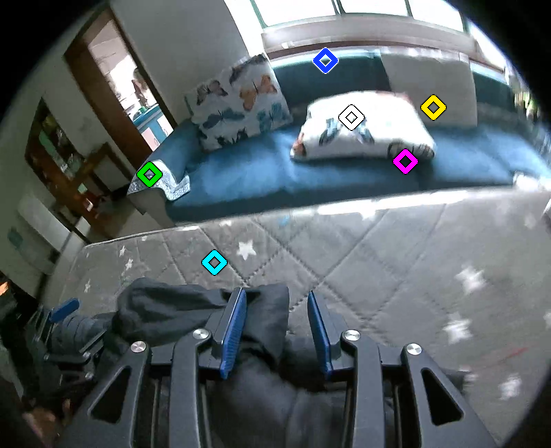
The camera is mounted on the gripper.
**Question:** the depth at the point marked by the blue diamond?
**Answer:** approximately 86.1 cm

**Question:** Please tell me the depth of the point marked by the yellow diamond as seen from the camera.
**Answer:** approximately 75.1 cm

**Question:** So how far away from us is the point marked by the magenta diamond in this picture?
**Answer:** approximately 69.1 cm

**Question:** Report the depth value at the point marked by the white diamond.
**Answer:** approximately 76.1 cm

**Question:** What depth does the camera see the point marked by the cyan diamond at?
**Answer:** approximately 23.3 cm

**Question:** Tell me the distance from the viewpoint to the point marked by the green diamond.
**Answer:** approximately 89.1 cm

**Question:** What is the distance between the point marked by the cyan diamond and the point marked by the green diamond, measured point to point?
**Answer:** approximately 93.2 cm

